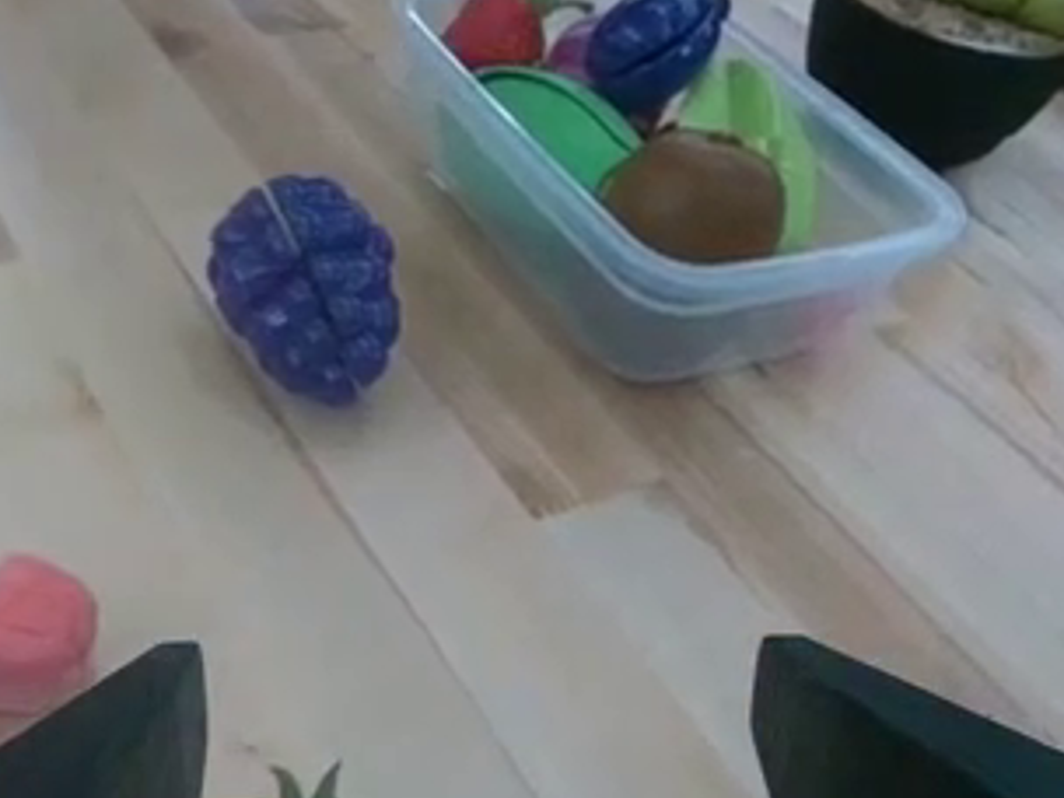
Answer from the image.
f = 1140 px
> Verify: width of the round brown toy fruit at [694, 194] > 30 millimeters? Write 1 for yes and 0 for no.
1
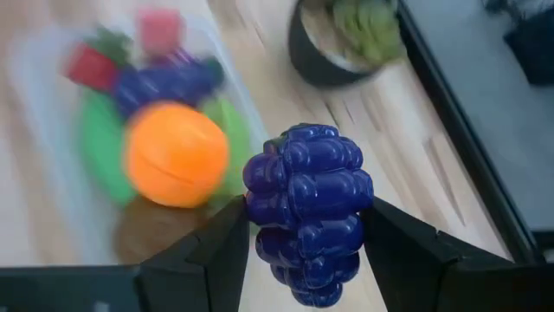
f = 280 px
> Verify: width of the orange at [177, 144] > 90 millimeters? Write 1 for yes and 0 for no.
0
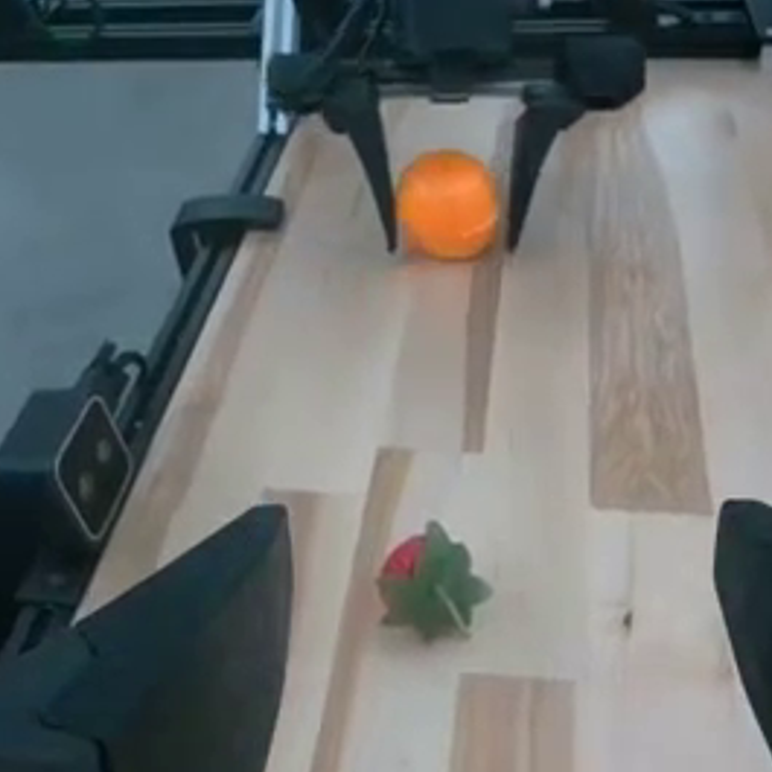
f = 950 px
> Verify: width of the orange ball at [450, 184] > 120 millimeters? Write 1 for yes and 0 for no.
0
